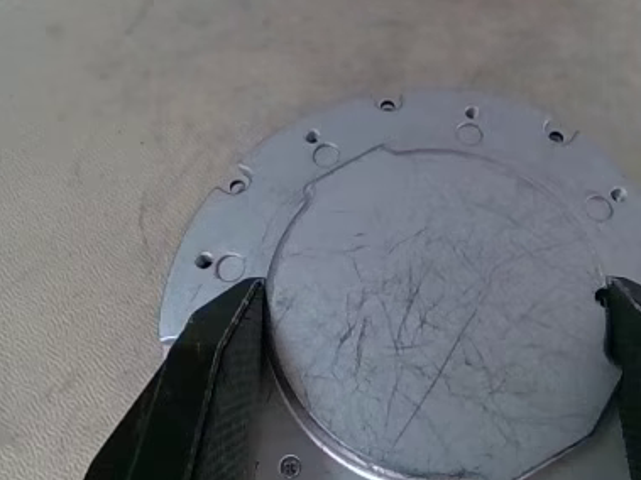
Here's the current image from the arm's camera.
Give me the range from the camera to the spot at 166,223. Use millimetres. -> Maybe 168 mm.
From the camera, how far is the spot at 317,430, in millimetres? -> About 99 mm from the camera.
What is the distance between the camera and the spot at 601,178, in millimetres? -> Looks like 115 mm.
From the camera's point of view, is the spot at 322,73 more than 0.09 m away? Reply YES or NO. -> YES
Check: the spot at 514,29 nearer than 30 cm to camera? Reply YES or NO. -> YES
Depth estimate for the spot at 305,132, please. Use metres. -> 0.125 m or so.
